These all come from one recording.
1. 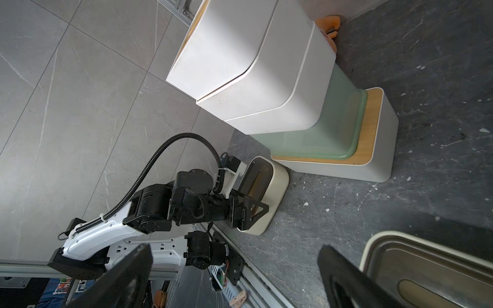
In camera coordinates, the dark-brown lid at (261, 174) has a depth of 18.8 inches.
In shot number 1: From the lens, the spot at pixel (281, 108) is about 8.5 inches away.
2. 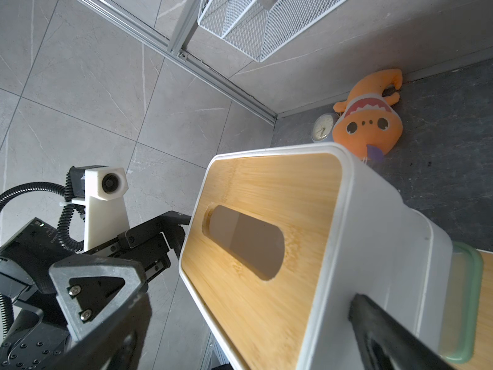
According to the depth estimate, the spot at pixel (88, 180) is 8.4 inches from the camera.
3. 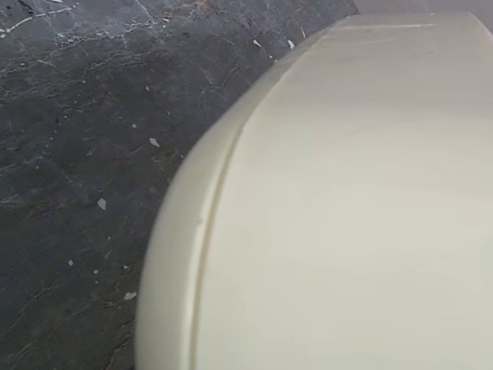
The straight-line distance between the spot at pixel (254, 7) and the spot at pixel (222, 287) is 16.1 inches.
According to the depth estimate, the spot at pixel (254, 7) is 17.0 inches from the camera.
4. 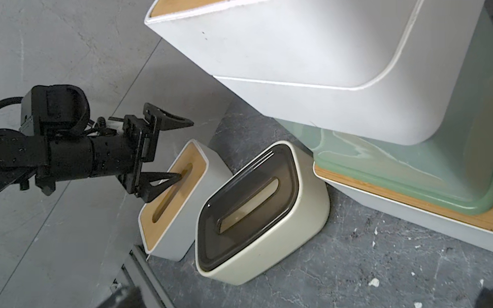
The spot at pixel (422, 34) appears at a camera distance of 5.9 inches.
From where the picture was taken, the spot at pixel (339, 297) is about 15.7 inches away.
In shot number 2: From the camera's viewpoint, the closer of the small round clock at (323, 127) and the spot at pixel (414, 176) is the spot at pixel (414, 176).
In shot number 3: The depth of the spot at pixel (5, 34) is 10.8 inches.
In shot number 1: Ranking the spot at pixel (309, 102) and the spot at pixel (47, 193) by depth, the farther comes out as the spot at pixel (47, 193).
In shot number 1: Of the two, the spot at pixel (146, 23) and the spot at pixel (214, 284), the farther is the spot at pixel (146, 23).
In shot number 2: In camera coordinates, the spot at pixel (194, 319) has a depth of 30.2 inches.
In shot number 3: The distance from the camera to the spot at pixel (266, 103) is 2.9 inches.
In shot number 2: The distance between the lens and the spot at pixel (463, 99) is 13.8 inches.
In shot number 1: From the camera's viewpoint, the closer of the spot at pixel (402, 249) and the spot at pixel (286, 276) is the spot at pixel (402, 249).
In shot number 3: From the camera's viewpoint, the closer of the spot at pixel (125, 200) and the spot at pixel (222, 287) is the spot at pixel (222, 287).
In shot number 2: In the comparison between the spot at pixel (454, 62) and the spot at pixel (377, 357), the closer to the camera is the spot at pixel (377, 357).
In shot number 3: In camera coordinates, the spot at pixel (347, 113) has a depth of 2.7 inches.
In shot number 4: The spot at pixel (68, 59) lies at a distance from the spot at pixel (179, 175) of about 11.0 inches.
